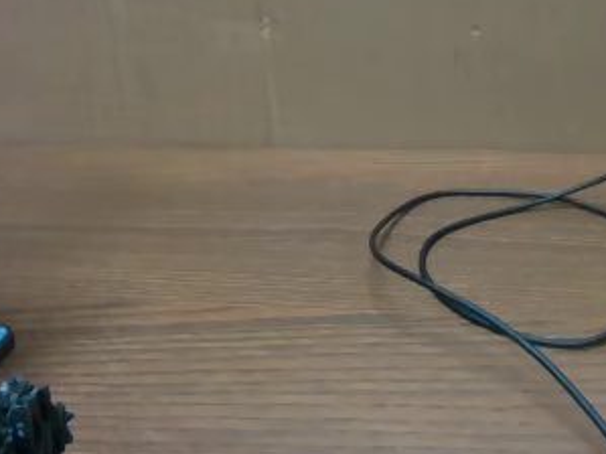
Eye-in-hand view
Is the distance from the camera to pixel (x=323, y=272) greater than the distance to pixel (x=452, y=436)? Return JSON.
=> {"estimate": true}
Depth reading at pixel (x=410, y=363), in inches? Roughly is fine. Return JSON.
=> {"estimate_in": 15}
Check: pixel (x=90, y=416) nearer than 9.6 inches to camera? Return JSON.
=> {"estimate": false}
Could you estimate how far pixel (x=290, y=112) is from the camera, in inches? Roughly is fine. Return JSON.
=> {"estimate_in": 25}
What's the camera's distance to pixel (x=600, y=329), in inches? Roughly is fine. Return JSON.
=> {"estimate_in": 15}
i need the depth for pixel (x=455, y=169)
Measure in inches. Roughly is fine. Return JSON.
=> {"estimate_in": 23}
